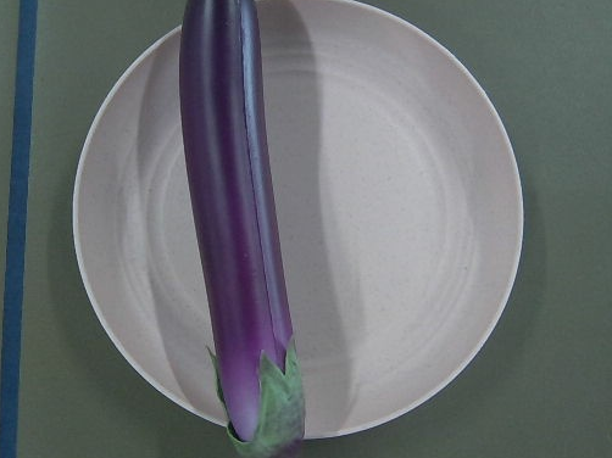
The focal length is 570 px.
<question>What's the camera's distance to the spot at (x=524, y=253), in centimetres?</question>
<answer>~31.9 centimetres</answer>
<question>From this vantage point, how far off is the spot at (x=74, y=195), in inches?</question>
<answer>~11.0 inches</answer>
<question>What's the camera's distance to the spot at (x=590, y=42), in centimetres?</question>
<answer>~33.8 centimetres</answer>
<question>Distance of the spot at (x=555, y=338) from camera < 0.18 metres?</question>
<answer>no</answer>
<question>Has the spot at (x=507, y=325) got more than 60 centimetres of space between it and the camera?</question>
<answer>no</answer>
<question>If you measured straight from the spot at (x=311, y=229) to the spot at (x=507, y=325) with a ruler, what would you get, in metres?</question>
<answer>~0.119 metres</answer>
